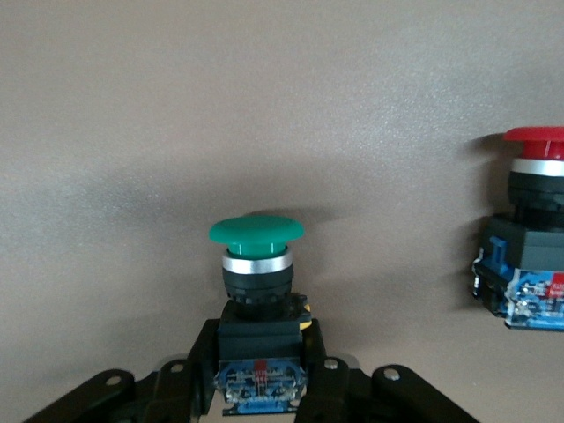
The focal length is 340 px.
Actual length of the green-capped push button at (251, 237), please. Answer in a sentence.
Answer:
Tip to tip, the green-capped push button at (251, 237) measures about 3.5 centimetres.
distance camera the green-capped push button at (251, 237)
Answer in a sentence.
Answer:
Seen from the camera, the green-capped push button at (251, 237) lies at a depth of 12.7 centimetres.
